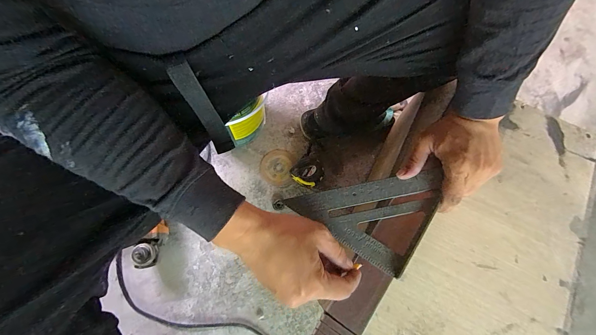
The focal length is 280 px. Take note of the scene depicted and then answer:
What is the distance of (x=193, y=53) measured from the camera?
297 mm

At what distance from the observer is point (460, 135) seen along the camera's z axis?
0.355m

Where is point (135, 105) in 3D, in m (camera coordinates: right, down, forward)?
(-0.152, -0.058, 0.262)

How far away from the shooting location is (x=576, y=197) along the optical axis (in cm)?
43.9

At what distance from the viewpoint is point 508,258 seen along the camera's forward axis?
1.350 ft

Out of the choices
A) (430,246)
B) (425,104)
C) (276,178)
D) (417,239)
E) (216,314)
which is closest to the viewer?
(417,239)

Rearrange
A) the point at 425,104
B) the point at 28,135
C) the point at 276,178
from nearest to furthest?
the point at 28,135 → the point at 425,104 → the point at 276,178

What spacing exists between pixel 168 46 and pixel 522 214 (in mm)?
532

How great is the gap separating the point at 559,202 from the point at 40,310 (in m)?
0.656

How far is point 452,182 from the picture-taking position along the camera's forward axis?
35.0 centimetres

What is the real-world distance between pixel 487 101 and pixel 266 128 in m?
0.499

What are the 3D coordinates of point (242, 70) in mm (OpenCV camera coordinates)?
(-70, -124, 356)

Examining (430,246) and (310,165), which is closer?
(430,246)

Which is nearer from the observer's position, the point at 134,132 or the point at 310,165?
the point at 134,132

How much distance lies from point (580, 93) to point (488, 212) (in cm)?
66.3

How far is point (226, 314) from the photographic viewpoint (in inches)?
23.35

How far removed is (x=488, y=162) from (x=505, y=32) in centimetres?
14.8

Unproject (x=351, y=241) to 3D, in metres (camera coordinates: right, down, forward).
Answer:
(0.070, 0.097, 0.368)

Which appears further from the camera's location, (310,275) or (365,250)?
(365,250)

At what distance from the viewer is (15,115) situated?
0.710 ft

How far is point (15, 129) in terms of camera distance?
223mm

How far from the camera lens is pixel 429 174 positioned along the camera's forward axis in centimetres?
38.9

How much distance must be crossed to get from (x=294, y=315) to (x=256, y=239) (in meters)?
0.407
